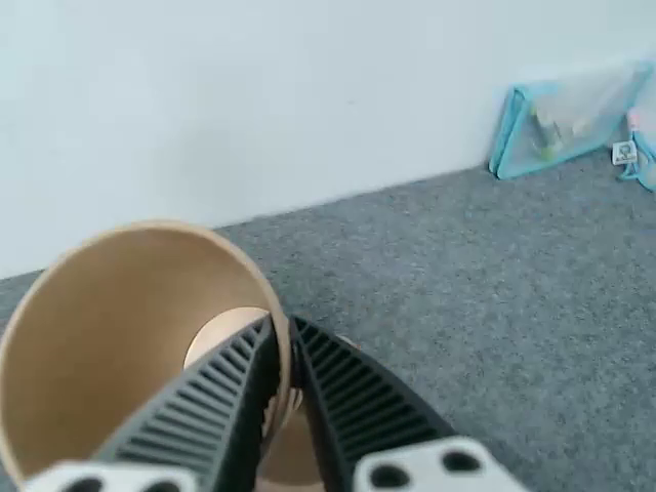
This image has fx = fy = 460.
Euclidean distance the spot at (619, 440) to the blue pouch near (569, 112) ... 40.7 cm
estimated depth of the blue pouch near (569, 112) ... 60.9 cm
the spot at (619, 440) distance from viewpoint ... 40.1 cm
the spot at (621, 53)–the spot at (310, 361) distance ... 68.9 cm
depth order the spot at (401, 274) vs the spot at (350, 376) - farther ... the spot at (401, 274)
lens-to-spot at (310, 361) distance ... 10.7 cm
